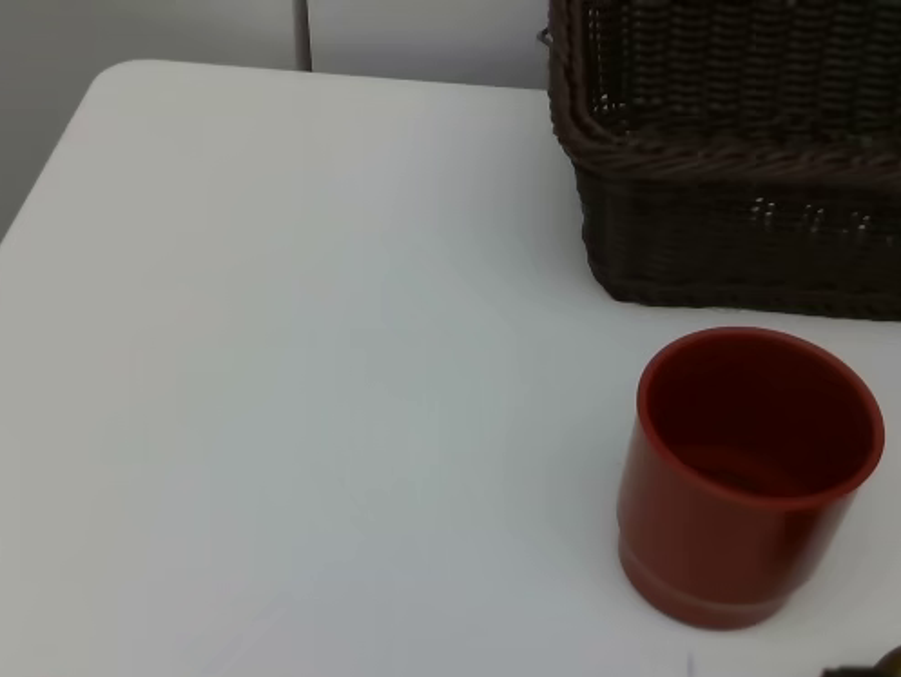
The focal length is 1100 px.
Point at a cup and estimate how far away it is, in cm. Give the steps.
Pixel: (756, 443)
Endpoints: (649, 599), (805, 344)
Size in pixels = sqrt((805 - 649)^2 + (599 - 344)^2) = 299 px
Real size ≈ 10.8 cm
Distance from the camera = focal length * real size / size in pixels = 1100 * 10.8 / 299 = 39.7 cm
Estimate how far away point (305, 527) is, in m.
0.434
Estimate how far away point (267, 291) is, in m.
0.519
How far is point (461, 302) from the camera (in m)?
0.520
